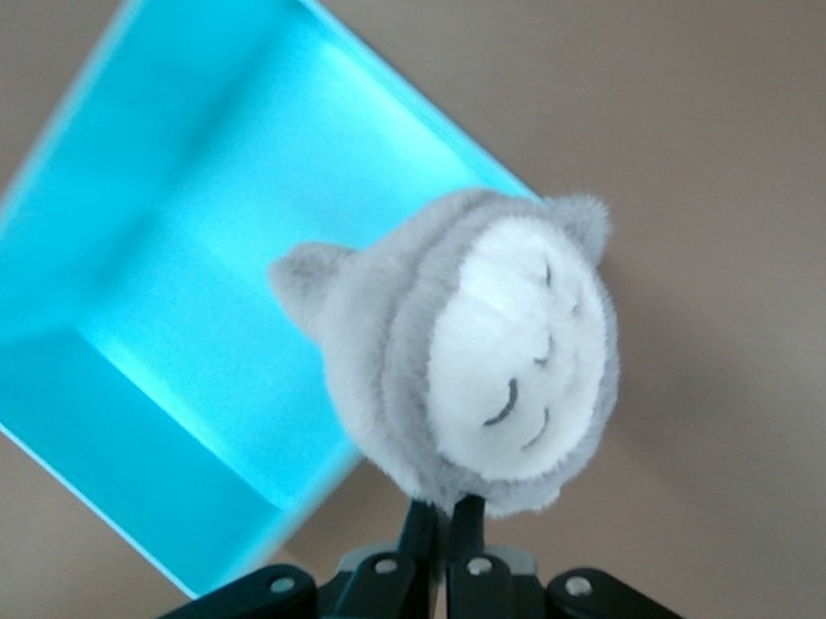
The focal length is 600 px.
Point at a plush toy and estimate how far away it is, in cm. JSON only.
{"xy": [465, 331], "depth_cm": 12.9}
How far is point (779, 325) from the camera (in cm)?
38.7
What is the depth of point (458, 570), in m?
0.119
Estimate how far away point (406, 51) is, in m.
0.384
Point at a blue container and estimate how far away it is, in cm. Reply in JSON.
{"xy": [229, 129], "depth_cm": 40.9}
